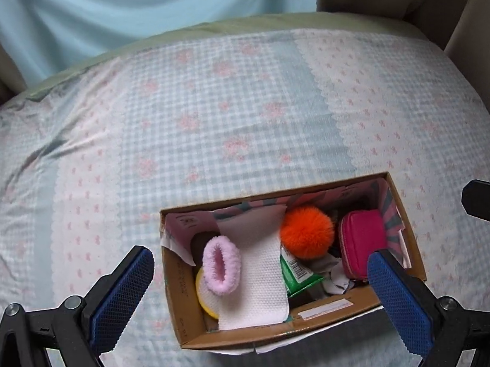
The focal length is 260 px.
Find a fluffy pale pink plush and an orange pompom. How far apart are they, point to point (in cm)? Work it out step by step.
Fluffy pale pink plush: at (221, 264), depth: about 31.0 cm
Orange pompom: at (306, 230), depth: about 31.0 cm
Offset in the image plane: about 11.6 cm
Depth offset = 31.0 - 31.0 = 0.0 cm
Straight-line distance = sqrt(offset in the image plane^2 + depth offset^2) = sqrt(11.6^2 + 0.0^2) = 11.6 cm
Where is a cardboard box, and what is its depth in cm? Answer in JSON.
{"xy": [195, 331], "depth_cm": 27.4}
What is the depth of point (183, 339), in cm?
23.9
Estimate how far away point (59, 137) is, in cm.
46.3
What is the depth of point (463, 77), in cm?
56.5
